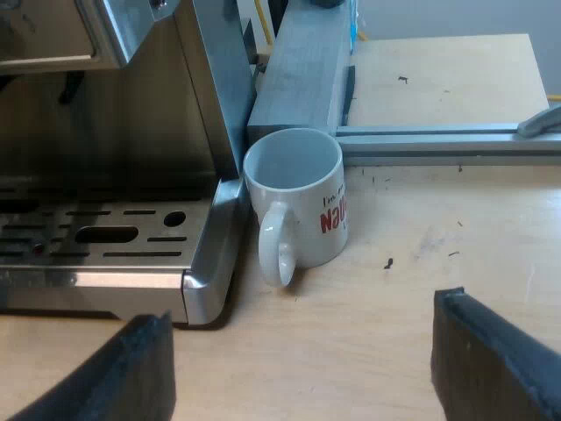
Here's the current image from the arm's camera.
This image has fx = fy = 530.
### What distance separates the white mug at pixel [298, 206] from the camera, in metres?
0.42 metres.

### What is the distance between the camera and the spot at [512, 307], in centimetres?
42 centimetres.

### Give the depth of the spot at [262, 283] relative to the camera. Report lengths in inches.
18 inches.

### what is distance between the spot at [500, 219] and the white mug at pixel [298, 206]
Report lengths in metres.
0.19 metres.

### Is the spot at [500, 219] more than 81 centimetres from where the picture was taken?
No.

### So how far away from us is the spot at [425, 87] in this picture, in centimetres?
65 centimetres.

